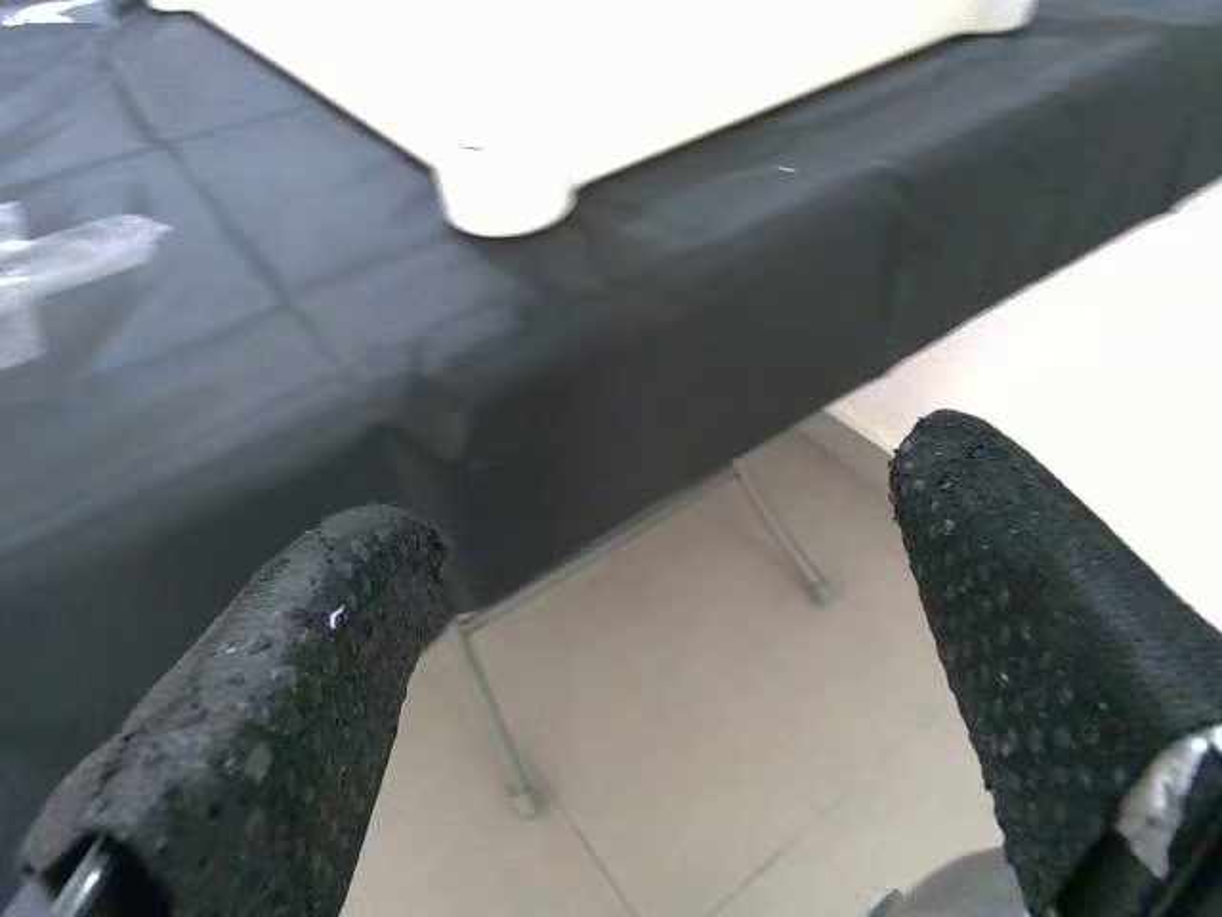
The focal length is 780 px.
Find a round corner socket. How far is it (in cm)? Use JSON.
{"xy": [499, 195], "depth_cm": 31.5}
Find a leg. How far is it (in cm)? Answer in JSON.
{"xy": [821, 587], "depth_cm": 101.8}
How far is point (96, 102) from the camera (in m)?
0.452
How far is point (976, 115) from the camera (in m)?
0.381
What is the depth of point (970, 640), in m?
0.080
